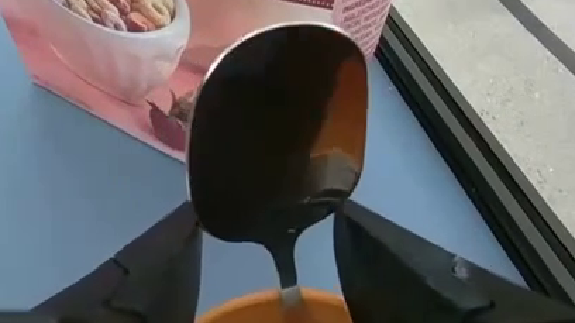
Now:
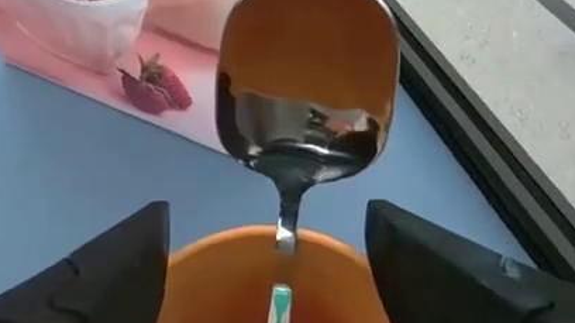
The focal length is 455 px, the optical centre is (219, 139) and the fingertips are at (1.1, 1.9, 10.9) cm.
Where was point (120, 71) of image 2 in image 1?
[150, 104]
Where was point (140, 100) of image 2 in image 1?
[165, 135]
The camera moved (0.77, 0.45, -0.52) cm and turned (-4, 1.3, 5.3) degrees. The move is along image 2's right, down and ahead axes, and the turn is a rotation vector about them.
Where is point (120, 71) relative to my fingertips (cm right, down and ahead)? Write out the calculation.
Match in image 1: (150, 104)
Lens distortion: small
Without the rotation = (150, 104) rotated by (4, -1.3, -5.3) degrees = (134, 79)
Shift in x = 134 - 120 = 14 px
Pixels from centre = 134 - 219 = -85 px
Depth = (focal length · move right - pixels from centre · move ahead) / shift = (455 · 0.77 - (-85) · (-0.52)) / 14 = (350.35 - 44.2) / 14 = 306.15 / 14 = 21.9 cm
Right of the camera = (x - centre x) · depth / focal length = (120 - 219) · 21.9 / 455 = -4.8 cm
Down from the camera = (y - centre y) · depth / focal length = (71 - 139) · 21.9 / 455 = -3.3 cm
Offset = (right, down, depth) - fingertips = (-4.8, -3.3, 21.9) - (1.1, 1.9, 10.9) = (-5.9, -5.2, 11.0) cm
Is that point where the fingertips would close? no
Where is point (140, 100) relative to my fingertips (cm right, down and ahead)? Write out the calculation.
Match in image 1: (165, 135)
Lens distortion: small
Without the rotation = (165, 135) rotated by (4, -1.3, -5.3) degrees = (153, 109)
Shift in x = 153 - 140 = 13 px
Pixels from centre = 153 - 219 = -66 px
Depth = (focal length · move right - pixels from centre · move ahead) / shift = (455 · 0.77 - (-66) · (-0.52)) / 13 = (350.35 - 34.32) / 13 = 316.03 / 13 = 24.3 cm
Right of the camera = (x - centre x) · depth / focal length = (140 - 219) · 24.3 / 455 = -4.2 cm
Down from the camera = (y - centre y) · depth / focal length = (100 - 139) · 24.3 / 455 = -2.1 cm
Offset = (right, down, depth) - fingertips = (-4.2, -2.1, 24.3) - (1.1, 1.9, 10.9) = (-5.3, -4.0, 13.4) cm
Is that point where the fingertips would close? no
